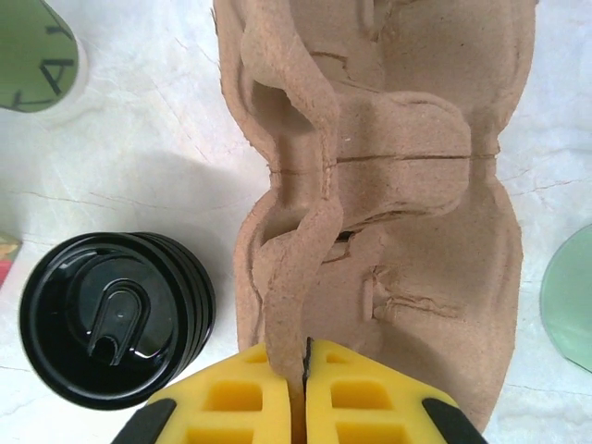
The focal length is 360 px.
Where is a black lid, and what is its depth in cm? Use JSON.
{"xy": [117, 309], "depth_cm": 19.7}
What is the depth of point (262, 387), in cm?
6.8
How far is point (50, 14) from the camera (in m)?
0.197
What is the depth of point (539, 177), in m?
0.229
